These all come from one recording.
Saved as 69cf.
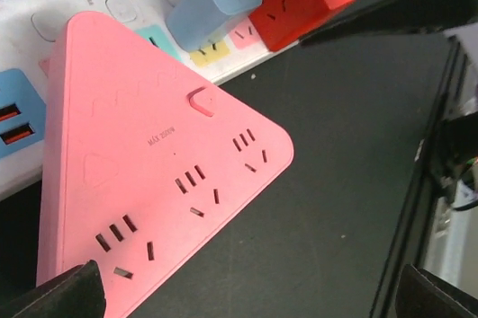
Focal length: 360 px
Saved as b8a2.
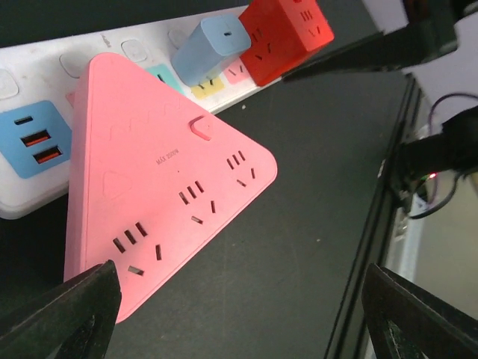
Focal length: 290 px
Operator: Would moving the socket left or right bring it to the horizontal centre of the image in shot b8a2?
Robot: right
